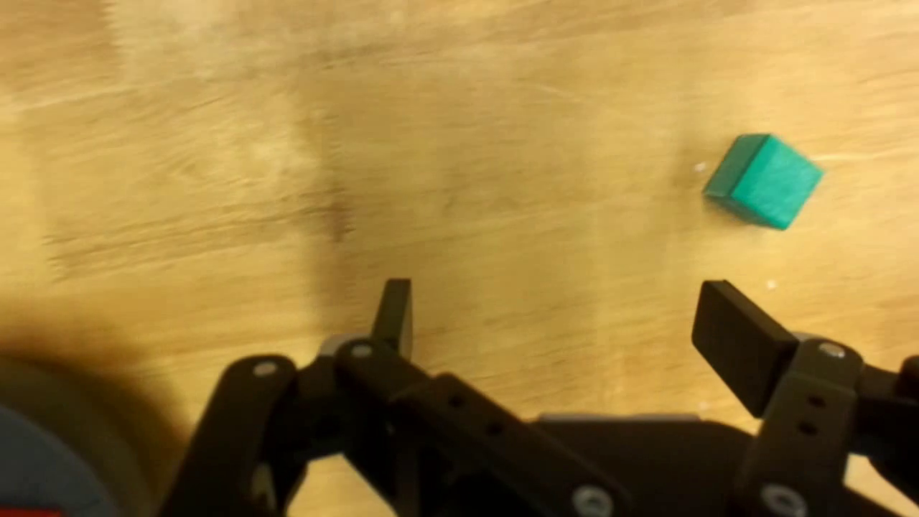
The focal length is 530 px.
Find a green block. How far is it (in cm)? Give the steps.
Position in the image: (764, 182)
Endpoints: (726, 155), (801, 206)
Size in pixels = sqrt((801 - 726)^2 + (206 - 155)^2) = 91 px
Real size ≈ 4.1 cm
Distance = focal length * real size / size in pixels = 530 * 4.1 / 91 = 23.9 cm
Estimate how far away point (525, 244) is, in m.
0.259
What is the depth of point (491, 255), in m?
0.258
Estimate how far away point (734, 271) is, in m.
0.275
